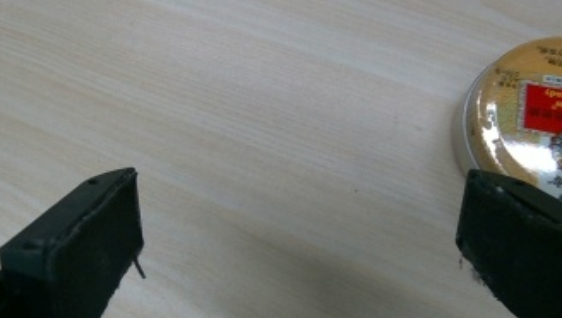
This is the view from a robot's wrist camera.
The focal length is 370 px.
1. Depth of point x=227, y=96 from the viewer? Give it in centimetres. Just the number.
17.2
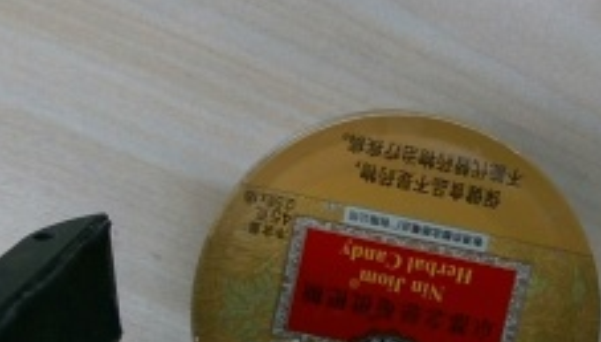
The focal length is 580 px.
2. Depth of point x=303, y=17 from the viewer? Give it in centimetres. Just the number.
12.2
